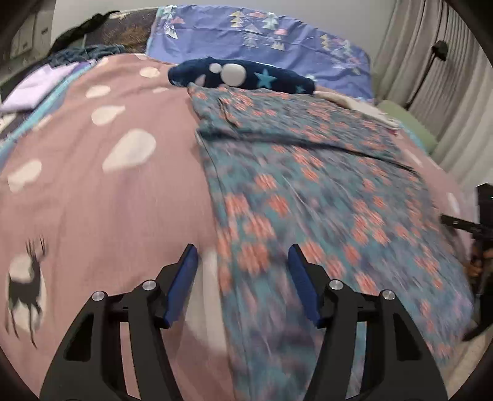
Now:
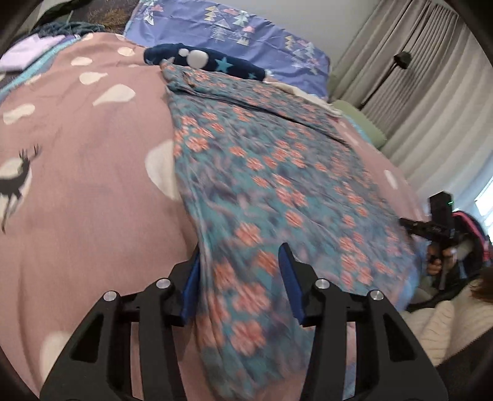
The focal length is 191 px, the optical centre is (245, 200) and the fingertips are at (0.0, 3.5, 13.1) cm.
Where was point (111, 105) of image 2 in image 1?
[123, 174]
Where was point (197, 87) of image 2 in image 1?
[240, 126]
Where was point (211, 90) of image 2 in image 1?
[260, 128]
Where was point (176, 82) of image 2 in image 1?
[210, 122]
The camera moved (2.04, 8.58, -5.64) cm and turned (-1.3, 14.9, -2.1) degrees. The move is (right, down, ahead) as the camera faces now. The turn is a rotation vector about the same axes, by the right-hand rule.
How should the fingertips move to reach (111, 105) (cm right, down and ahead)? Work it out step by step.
In image 1: (123, 174)
Lens distortion: too large to triangulate
Estimated depth ≈ 17.4 cm
Right of the camera ≈ -17.1 cm
Down from the camera ≈ -12.1 cm
Offset = (right, down, depth) − fingertips = (-17.1, -12.1, 17.4) − (0.0, 3.5, 13.1) = (-17.1, -15.6, 4.3) cm
Between the fingers? no
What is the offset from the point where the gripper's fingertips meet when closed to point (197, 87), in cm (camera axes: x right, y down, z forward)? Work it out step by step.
In image 1: (240, 126)
Lens distortion: too large to triangulate
Estimated depth ≈ 25.2 cm
Right of the camera ≈ -7.5 cm
Down from the camera ≈ -17.5 cm
Offset = (right, down, depth) − fingertips = (-7.5, -17.5, 25.2) − (0.0, 3.5, 13.1) = (-7.5, -21.0, 12.1) cm
Between the fingers? no
